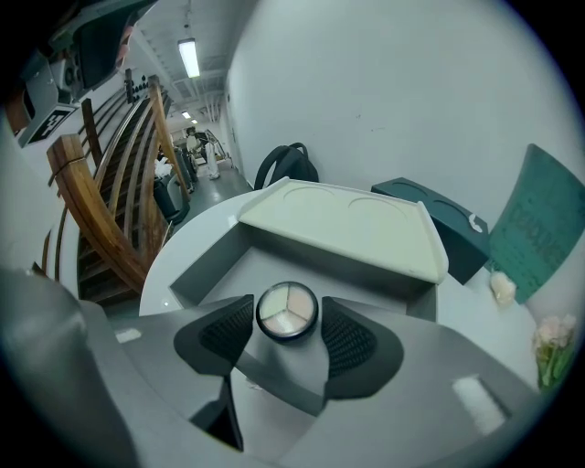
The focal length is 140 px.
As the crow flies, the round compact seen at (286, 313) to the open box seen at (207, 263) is 4.6 inches.
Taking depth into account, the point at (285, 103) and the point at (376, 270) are 35.8 inches apart.
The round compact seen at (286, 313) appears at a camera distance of 3.5 inches.
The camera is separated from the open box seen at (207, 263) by 5.9 inches.
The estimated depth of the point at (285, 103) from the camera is 24.4 inches.
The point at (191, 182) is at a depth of 109.7 inches.
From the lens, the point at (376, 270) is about 5.0 inches away.
